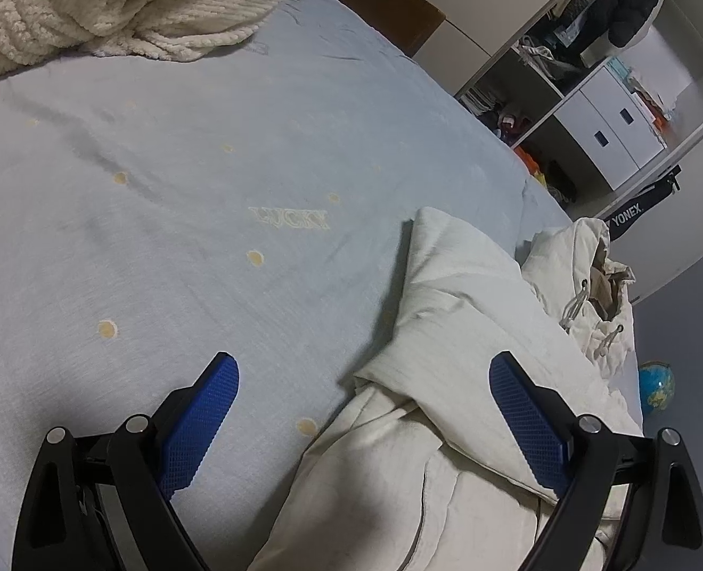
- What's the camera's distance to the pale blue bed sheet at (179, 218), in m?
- 0.211 m
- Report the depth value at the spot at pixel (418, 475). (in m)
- 0.168 m
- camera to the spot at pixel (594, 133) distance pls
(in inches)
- 43.6 in
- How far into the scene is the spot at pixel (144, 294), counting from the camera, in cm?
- 17.1 cm
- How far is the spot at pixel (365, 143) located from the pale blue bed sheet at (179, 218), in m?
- 0.287 m
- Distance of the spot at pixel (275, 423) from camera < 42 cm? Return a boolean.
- True
